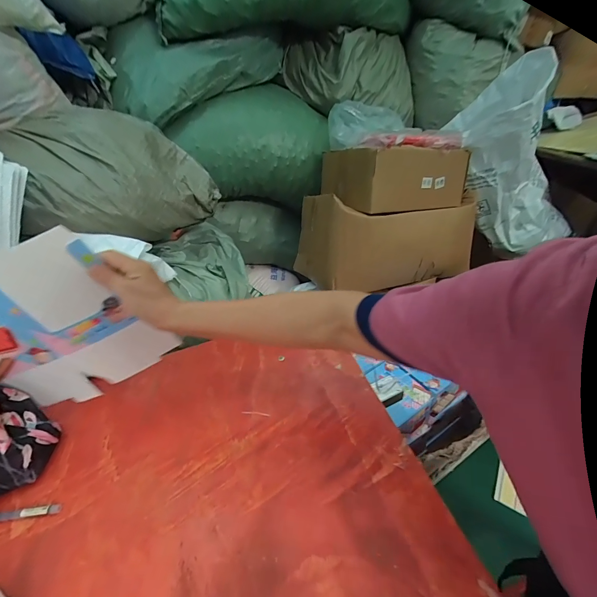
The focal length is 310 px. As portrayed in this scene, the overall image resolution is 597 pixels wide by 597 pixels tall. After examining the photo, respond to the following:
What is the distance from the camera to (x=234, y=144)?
0.941 metres

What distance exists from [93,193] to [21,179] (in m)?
0.106

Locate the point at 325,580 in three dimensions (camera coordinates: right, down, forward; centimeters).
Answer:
(2.6, 27.5, 30.3)

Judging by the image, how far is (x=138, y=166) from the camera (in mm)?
637

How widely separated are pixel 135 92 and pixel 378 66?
2.532ft

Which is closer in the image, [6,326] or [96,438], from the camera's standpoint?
[6,326]

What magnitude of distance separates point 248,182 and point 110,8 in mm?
518

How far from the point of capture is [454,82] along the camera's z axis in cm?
105.7

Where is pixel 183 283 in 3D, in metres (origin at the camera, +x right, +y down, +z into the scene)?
(-0.251, -0.033, 0.681)

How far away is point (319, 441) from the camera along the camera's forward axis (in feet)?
1.355

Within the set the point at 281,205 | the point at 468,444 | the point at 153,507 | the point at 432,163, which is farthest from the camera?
the point at 281,205

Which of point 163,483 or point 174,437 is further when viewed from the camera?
point 174,437

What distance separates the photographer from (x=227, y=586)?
310 millimetres

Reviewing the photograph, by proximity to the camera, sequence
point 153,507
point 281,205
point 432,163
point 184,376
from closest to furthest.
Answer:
point 153,507
point 184,376
point 432,163
point 281,205

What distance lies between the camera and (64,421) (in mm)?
478

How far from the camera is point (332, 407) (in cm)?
44.8

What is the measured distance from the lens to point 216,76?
0.898m

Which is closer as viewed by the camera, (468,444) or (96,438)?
(96,438)

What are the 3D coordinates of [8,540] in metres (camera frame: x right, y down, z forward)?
(-0.344, 0.286, 0.367)

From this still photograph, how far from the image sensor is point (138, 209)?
25.06 inches

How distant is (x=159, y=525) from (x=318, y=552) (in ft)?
0.614

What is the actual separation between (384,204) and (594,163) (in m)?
0.753

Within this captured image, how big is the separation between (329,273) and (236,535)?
0.762 metres
